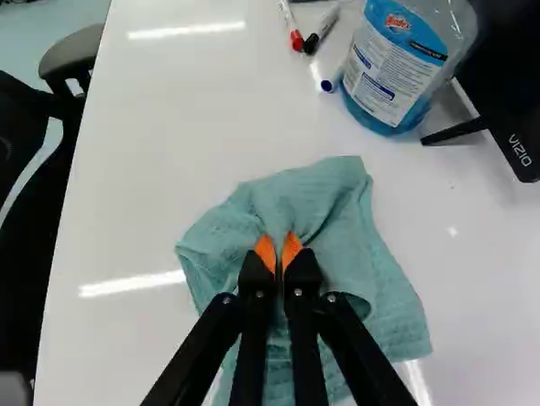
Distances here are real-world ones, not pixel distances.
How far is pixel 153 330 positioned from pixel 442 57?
12.76 inches

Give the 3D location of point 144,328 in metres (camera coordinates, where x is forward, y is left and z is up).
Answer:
(0.184, 0.105, -0.105)

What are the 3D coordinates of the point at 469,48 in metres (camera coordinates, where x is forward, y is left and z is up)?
(0.180, -0.172, 0.133)

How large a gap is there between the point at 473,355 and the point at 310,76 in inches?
13.72

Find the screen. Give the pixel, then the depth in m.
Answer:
(517, 59), 0.178 m

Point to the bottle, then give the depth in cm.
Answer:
(392, 69), 19.9 cm

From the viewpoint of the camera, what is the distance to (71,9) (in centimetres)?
178.9

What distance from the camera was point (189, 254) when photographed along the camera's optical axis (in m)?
0.18

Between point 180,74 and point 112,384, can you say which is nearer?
point 112,384

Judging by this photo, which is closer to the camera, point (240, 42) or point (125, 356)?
point (125, 356)

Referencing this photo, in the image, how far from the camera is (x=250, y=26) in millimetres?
354

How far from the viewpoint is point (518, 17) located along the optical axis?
0.562 ft

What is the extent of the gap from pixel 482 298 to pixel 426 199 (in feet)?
0.33

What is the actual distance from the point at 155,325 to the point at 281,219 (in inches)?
5.51

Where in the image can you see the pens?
(292,23)

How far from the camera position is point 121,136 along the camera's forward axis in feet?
0.88

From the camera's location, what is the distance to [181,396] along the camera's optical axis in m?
0.08

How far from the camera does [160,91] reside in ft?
0.98

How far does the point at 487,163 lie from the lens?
243mm
